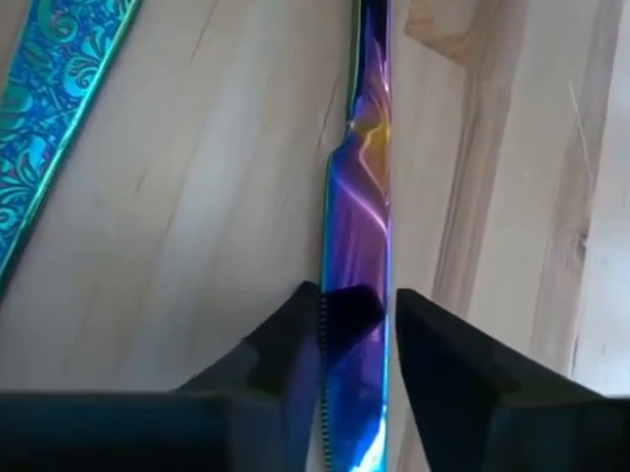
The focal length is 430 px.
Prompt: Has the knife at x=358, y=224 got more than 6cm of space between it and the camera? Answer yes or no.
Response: yes

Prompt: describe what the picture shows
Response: A dark gripper is positioned over a shiny rainbow-coloured knife on a light wooden surface, with part of a blue-teal swirl-patterned item at the left.

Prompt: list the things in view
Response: iridescent knife, blue-teal patterned item, wooden surface, gripper fingers

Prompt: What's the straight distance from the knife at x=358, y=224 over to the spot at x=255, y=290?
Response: I'd say 3.0cm.

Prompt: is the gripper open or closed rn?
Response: The gripper is open, with a gap between its fingers.

